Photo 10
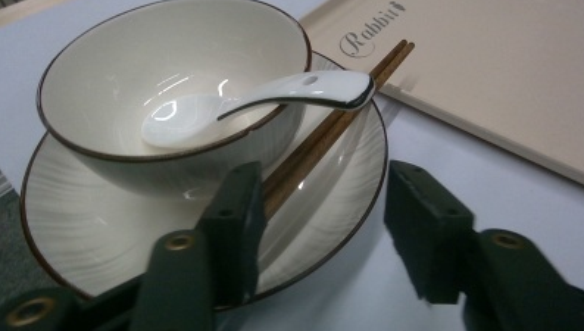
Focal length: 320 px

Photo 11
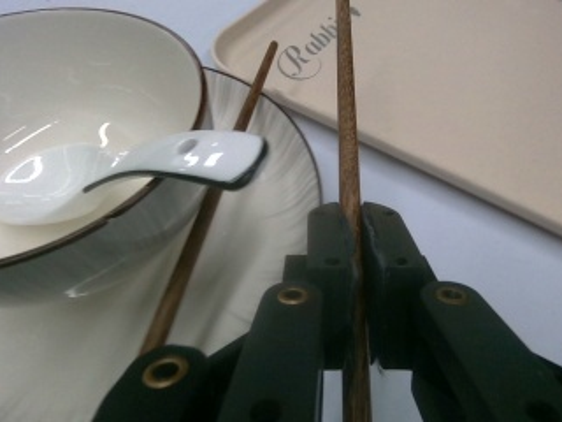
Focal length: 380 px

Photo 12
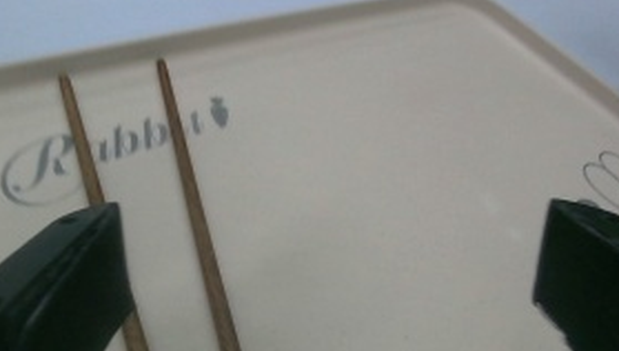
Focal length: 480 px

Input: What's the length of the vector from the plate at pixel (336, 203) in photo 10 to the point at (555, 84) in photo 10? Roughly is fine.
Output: The point at (555, 84) in photo 10 lies at a distance from the plate at pixel (336, 203) in photo 10 of about 0.20 m.
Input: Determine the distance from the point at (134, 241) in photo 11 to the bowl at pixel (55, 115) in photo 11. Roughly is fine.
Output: The actual distance between the point at (134, 241) in photo 11 and the bowl at pixel (55, 115) in photo 11 is close to 0.09 m.
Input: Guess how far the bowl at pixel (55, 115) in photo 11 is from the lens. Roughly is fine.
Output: The bowl at pixel (55, 115) in photo 11 is at a depth of 0.17 m.
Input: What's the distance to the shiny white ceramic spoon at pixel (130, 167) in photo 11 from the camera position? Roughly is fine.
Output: The distance between the camera and the shiny white ceramic spoon at pixel (130, 167) in photo 11 comes out to 0.11 m.
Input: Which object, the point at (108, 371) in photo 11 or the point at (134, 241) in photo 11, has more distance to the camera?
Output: Depth comparison of the point at (108, 371) in photo 11 and the point at (134, 241) in photo 11: the farther is the point at (108, 371) in photo 11.
